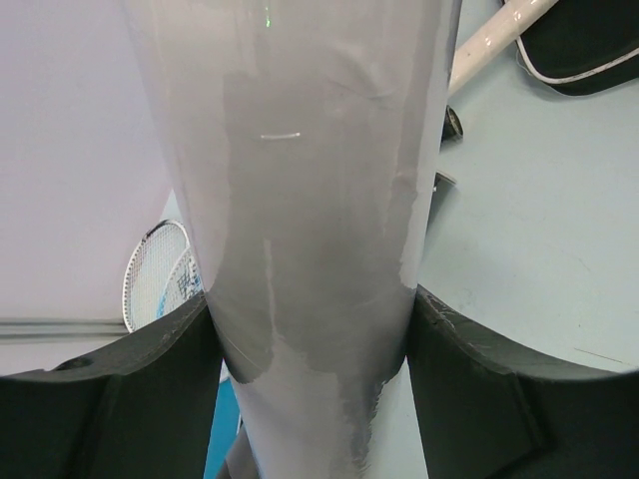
> Which direction, as seen by the camera, would carry the white racket handle at (513, 19) away from the white tube at (296, 105) rather than toward it: right or left?
Right
> Which direction should the white tube at (296, 105) be pushed, toward the camera or away from the camera, so it ends up the same distance from the lens as the white racket handle at (513, 19)?
Away from the camera
> If a text caption were centered exactly between the white tube at (296, 105) and the white racket handle at (513, 19), on which side of the caption would the white tube at (296, 105) be: left or right?
Left
